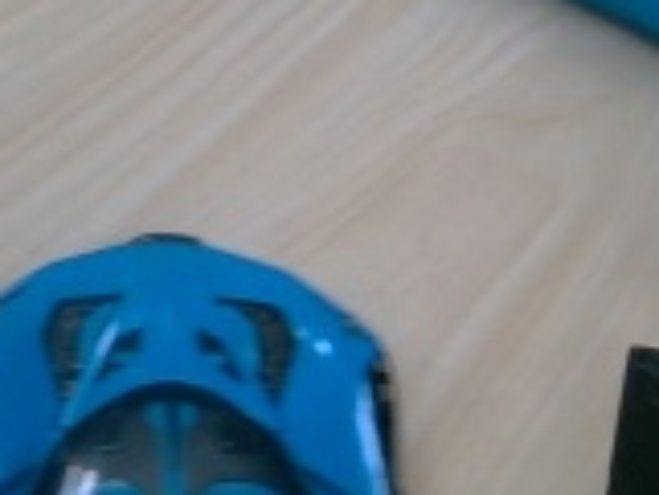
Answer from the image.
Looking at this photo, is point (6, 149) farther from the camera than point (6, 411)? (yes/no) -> Yes
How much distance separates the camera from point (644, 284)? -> 184 mm
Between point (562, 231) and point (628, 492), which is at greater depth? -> Point (562, 231)
